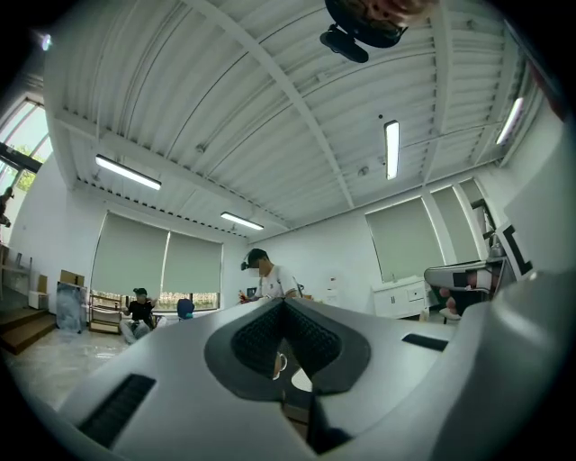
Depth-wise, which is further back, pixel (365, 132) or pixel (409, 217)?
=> pixel (409, 217)
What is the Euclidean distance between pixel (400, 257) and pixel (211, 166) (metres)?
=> around 4.17 m
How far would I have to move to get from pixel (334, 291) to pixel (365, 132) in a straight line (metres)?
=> around 3.07 m
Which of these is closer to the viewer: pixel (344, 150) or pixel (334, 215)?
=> pixel (344, 150)
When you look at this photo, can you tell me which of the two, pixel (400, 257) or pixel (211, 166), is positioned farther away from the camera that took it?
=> pixel (400, 257)
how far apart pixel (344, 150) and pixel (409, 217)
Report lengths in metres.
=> around 2.37 m
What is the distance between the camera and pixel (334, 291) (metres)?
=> around 2.83 m
